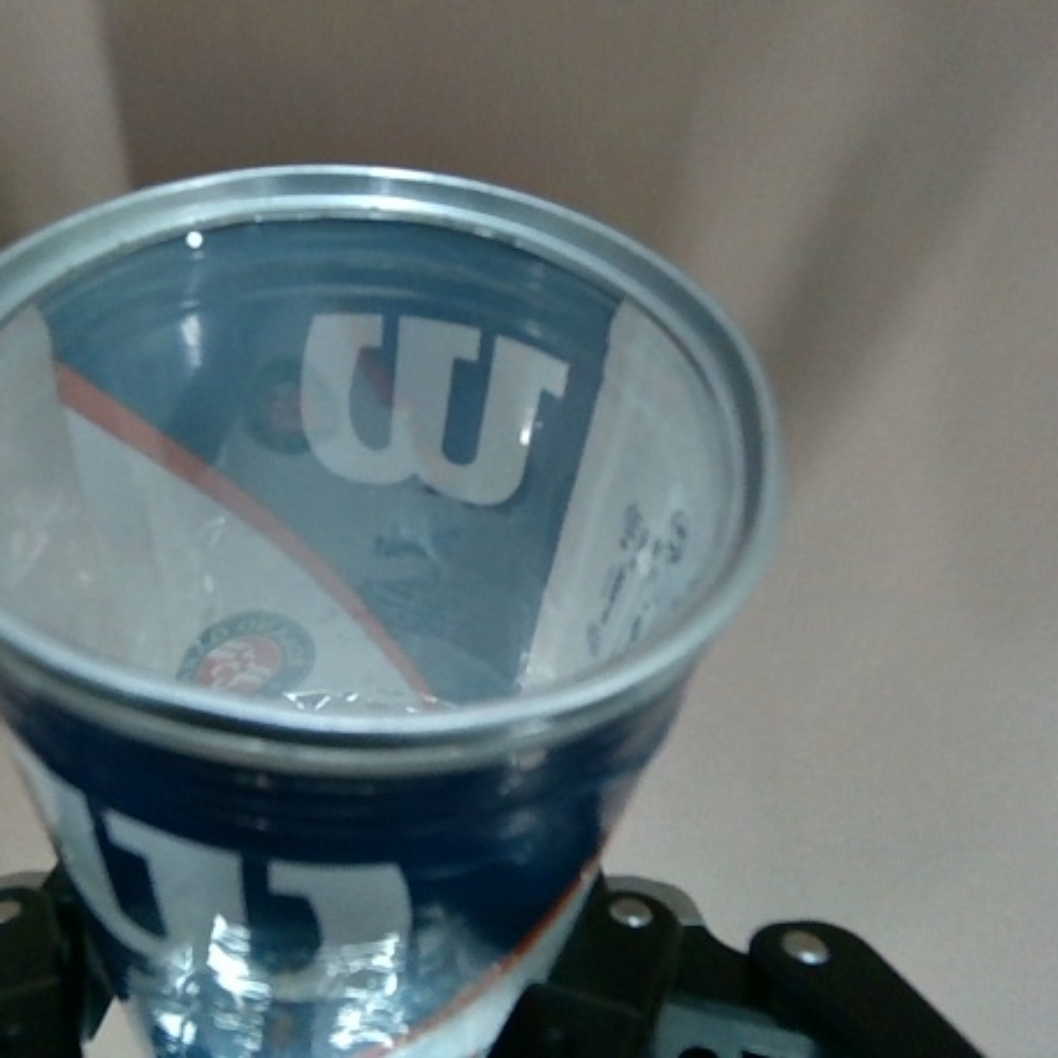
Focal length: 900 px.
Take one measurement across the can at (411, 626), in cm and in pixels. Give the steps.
Physical size ≈ 10.4 cm
Endpoints: (198, 179), (560, 937)
Apparent size = √((560 − 198)² + (937 − 179)²) = 840 px
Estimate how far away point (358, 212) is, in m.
0.12
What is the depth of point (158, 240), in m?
0.12
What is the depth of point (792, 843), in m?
0.23
